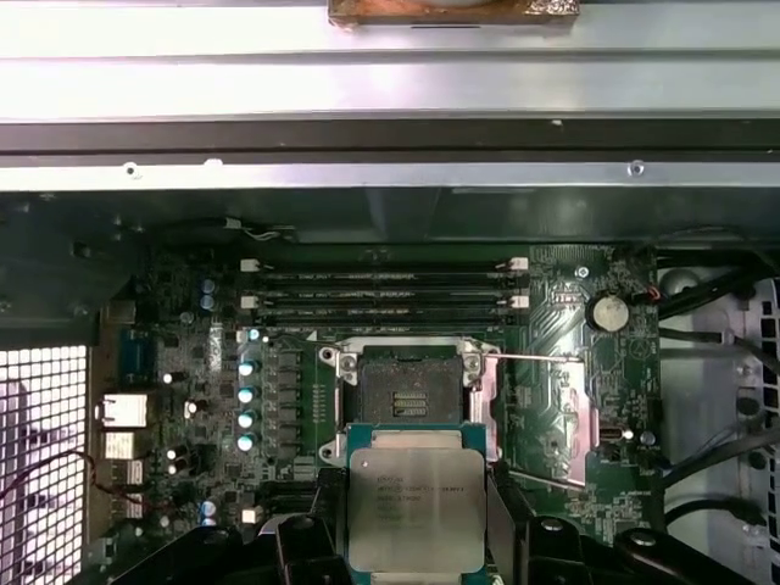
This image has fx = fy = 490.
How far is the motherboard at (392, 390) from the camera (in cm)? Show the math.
True size ~ 30.0 cm
Edges: (117, 389), (658, 392)
Size in the image = sqrt((658 - 117)**2 + (392 - 389)**2) = 541 px
Depth = focal length * true size / size in the image = 490 * 30.0 / 541 = 27.2 cm
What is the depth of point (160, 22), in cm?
29.7
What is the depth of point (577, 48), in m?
0.295
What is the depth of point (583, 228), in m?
0.245
